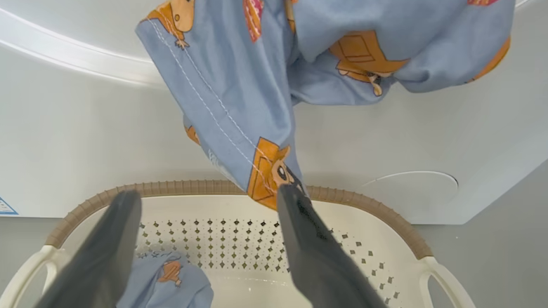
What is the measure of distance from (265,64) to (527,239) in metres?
0.465

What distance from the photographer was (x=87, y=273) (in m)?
0.068

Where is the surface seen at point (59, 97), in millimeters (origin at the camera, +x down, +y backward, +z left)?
(-38, -216, 146)

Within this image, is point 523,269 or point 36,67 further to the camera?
point 523,269

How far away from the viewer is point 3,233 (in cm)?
37.3

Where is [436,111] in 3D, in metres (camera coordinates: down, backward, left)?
(-0.031, -0.267, -0.116)

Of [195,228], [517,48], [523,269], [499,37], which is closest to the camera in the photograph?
[499,37]

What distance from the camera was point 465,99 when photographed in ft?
0.851

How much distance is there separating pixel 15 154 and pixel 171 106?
0.151m

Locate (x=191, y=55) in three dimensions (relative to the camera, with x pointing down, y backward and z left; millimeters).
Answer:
(-45, -151, 37)

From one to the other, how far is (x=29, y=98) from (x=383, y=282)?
1.022 ft

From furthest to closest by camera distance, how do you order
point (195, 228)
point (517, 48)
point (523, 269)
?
point (523, 269), point (195, 228), point (517, 48)

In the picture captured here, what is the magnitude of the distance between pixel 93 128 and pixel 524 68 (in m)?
0.297

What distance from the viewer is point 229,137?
0.154 metres

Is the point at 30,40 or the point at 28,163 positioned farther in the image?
the point at 28,163

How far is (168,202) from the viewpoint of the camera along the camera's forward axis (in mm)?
285

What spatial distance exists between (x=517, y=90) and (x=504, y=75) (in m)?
0.022

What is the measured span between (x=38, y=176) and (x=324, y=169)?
0.856 feet

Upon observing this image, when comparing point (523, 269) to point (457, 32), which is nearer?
point (457, 32)

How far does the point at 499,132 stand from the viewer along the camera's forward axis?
297 millimetres

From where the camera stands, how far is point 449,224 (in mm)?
452

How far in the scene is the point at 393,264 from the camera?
11.66 inches

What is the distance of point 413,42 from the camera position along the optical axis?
0.149 metres
